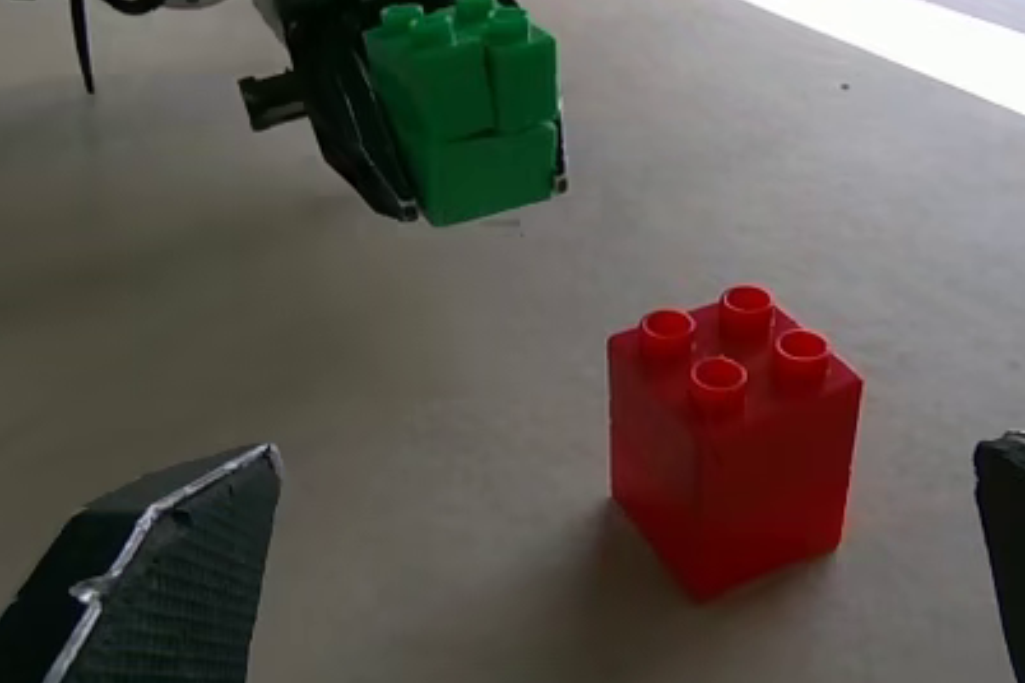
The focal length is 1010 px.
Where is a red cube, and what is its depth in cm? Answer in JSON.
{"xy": [733, 398], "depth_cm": 15.4}
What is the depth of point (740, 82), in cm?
35.4
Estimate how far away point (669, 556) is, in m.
0.18
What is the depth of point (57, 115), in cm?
36.2
